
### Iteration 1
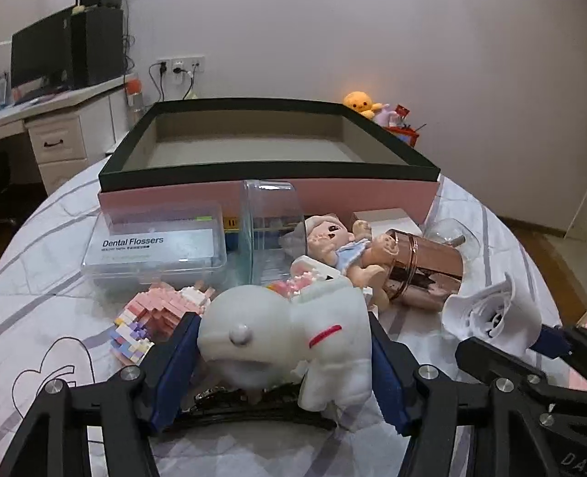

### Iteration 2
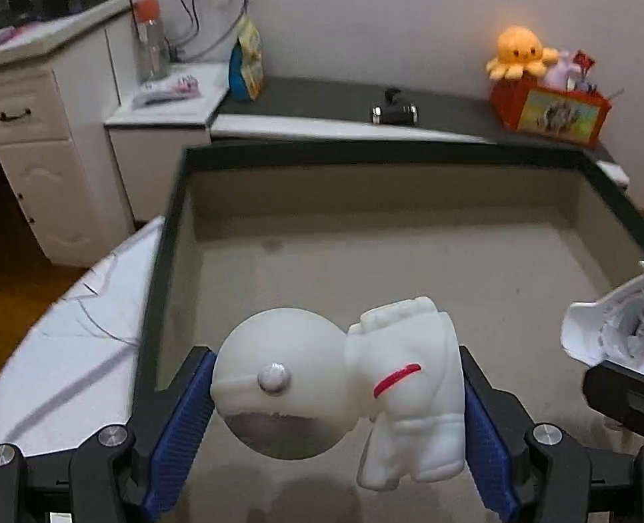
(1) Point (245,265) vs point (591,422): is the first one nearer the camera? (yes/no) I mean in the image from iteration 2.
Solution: No.
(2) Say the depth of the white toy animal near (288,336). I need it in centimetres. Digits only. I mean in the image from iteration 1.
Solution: 9.3
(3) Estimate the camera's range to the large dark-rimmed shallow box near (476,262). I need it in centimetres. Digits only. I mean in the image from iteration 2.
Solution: 24.6
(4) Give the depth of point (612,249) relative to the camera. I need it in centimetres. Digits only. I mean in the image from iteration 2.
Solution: 23.0
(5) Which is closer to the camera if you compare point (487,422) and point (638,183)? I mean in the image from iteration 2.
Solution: point (487,422)
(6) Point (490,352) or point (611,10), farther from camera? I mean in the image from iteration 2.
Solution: point (611,10)
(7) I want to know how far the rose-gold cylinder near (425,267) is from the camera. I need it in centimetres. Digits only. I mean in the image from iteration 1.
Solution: 15.5
